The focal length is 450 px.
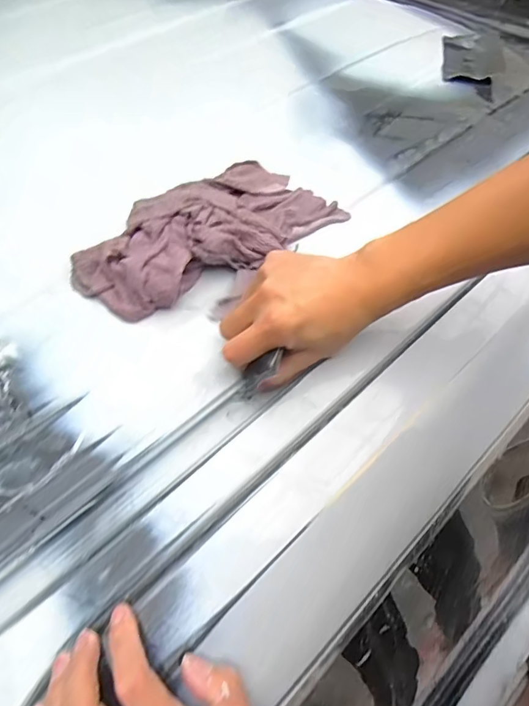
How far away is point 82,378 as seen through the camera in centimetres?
36.2

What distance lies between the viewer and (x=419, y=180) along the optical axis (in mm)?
499

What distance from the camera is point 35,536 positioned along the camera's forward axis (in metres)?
0.301

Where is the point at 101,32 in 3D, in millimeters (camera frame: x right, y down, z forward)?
(-279, -550, 802)

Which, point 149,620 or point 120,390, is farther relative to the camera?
point 120,390

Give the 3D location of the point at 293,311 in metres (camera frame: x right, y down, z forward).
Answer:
(0.020, -0.029, 0.322)

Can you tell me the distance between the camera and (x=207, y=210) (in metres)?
0.414

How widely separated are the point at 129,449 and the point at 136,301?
0.413 ft

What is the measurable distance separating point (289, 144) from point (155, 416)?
1.451 feet

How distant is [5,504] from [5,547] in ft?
0.093

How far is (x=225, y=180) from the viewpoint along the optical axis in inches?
18.40

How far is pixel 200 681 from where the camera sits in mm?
253

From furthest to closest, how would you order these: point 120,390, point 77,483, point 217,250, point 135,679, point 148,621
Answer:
point 217,250 > point 120,390 > point 77,483 > point 148,621 > point 135,679

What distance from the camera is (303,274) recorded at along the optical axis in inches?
13.48

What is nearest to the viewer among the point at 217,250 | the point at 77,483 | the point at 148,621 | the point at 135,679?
the point at 135,679

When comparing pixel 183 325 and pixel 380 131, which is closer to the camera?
pixel 183 325

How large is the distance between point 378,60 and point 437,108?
5.44 inches

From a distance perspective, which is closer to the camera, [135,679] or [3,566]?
[135,679]

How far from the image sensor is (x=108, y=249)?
40.1cm

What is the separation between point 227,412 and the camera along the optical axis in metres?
0.365

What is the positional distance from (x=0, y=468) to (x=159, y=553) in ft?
0.427

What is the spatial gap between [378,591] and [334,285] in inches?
9.31

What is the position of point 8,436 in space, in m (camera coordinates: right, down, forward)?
(-0.189, 0.062, 0.333)
